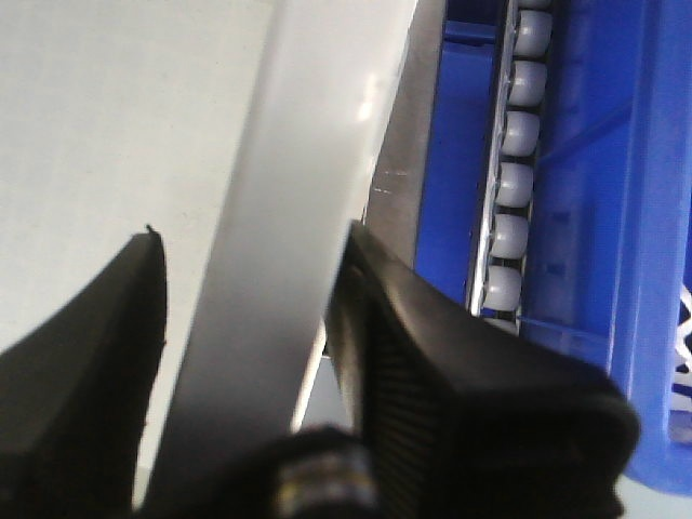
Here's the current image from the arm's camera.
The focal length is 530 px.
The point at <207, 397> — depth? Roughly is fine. About 8 centimetres from the camera.
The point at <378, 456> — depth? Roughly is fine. About 9 centimetres from the camera.
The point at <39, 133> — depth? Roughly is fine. About 28 centimetres from the camera.
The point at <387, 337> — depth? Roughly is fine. About 8 centimetres from the camera.
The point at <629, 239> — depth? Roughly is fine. About 19 centimetres from the camera.
